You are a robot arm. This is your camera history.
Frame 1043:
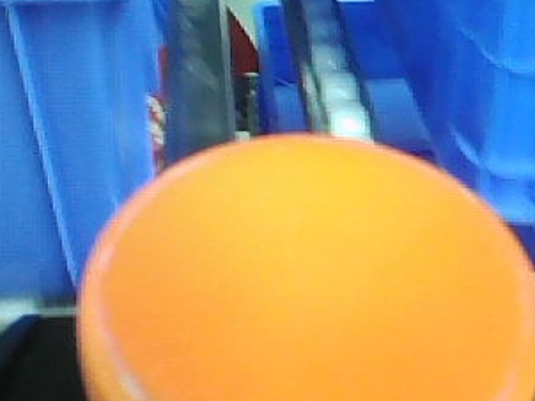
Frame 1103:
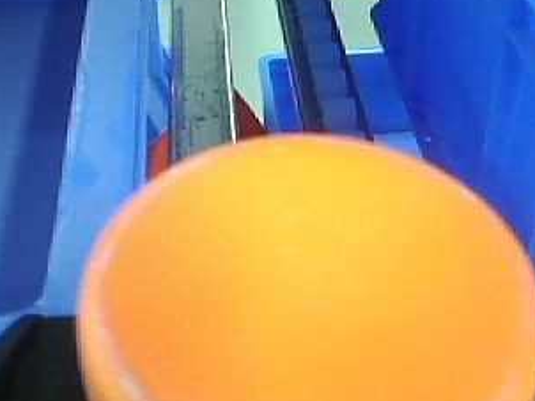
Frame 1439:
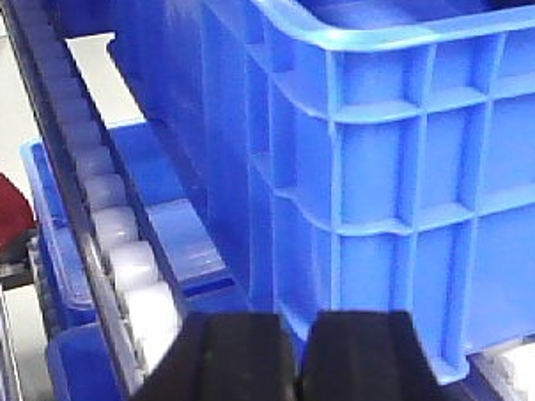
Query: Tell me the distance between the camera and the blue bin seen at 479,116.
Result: ~29.7 centimetres
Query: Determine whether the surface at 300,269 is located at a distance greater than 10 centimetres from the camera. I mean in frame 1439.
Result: Yes
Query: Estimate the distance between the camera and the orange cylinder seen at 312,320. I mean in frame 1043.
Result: ~8.2 centimetres
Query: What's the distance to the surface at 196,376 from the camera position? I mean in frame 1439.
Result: ~9.5 centimetres
